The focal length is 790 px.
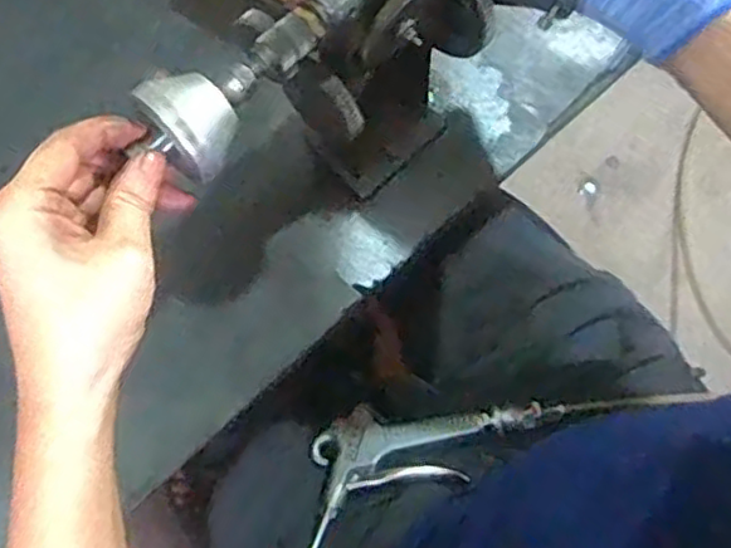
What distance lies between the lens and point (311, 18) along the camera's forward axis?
363 millimetres

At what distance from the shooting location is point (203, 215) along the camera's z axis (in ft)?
1.600

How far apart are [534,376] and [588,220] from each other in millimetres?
635

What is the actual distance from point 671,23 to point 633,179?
854 millimetres

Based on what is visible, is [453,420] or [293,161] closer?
[293,161]

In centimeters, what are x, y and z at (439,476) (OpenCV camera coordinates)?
(4.9, 13.7, 56.7)

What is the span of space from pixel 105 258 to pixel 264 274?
7.82 inches

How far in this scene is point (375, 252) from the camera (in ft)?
1.663

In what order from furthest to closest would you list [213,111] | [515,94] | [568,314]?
[568,314]
[515,94]
[213,111]

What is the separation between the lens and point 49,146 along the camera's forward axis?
0.305 meters

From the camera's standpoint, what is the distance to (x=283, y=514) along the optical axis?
1.879 feet

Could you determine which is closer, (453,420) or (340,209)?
(340,209)

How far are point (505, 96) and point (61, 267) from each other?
361mm

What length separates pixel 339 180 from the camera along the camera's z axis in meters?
0.514

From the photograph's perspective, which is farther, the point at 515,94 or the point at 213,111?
the point at 515,94

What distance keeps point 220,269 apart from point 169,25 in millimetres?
201

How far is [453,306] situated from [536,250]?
0.083 m

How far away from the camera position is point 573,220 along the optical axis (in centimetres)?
118.2

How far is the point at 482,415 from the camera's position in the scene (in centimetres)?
59.5

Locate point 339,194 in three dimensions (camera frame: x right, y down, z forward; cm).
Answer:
(-1.8, -5.3, 51.5)

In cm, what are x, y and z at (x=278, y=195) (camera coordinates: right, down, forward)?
(-5.7, -5.1, 50.5)

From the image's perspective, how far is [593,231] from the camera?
1178 millimetres

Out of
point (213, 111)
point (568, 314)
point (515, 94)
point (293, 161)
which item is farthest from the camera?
point (568, 314)
